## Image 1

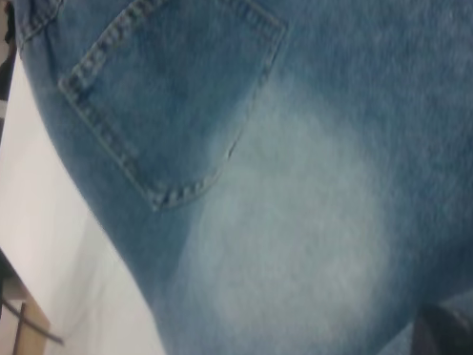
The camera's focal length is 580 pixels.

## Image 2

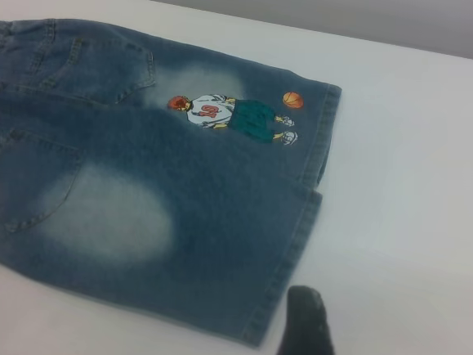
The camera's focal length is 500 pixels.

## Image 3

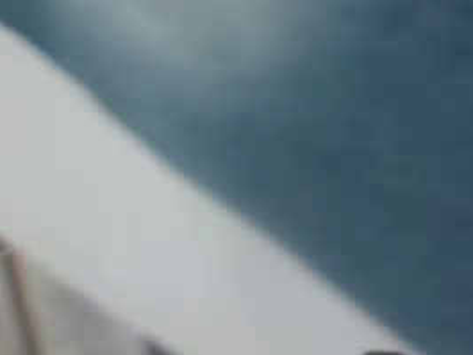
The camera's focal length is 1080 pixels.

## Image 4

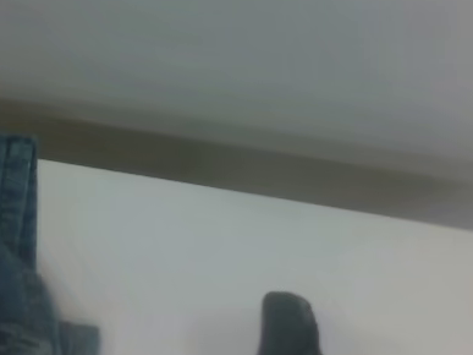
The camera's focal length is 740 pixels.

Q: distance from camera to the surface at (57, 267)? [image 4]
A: 50.4 cm
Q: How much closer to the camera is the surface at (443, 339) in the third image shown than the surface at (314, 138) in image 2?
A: 39.9 cm
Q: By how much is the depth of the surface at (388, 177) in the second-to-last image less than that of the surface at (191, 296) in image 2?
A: 25.2 cm
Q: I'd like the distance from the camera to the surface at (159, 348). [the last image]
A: 49.8 cm
